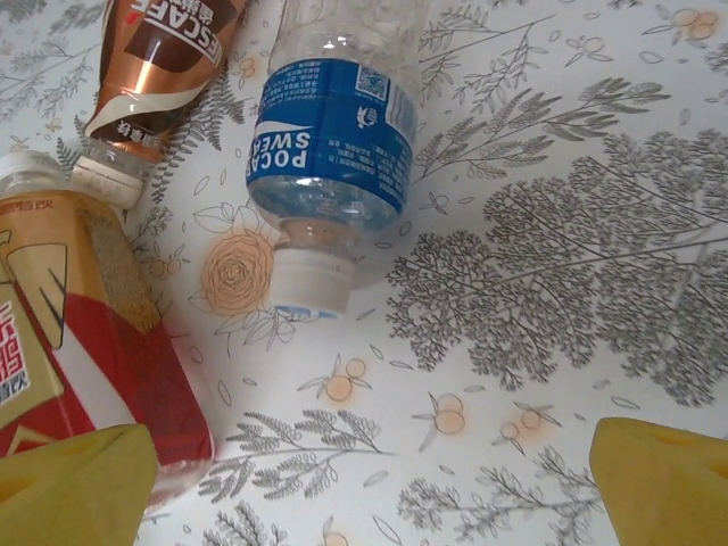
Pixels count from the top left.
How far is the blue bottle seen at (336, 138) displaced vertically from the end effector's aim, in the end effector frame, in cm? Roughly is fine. up by 5 cm
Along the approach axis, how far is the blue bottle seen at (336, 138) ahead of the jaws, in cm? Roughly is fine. 9 cm
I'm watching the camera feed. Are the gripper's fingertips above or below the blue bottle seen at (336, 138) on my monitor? below
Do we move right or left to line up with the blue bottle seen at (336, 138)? left
